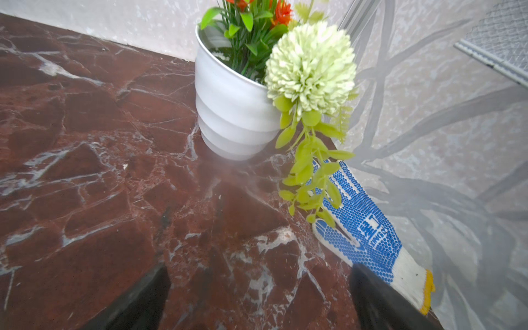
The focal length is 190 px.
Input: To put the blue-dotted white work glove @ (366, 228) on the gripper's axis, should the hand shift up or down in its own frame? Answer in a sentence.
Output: In the tool frame, the vertical direction toward the blue-dotted white work glove @ (366, 228) is down.
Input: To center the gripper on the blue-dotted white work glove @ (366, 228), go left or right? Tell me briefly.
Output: Looks like right.
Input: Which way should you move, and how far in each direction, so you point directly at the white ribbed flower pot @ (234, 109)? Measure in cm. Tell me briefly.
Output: 2.0 centimetres left and 5.3 centimetres up, then it's aligned.
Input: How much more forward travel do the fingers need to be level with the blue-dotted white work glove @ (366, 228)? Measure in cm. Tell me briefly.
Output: About 13.0 centimetres.
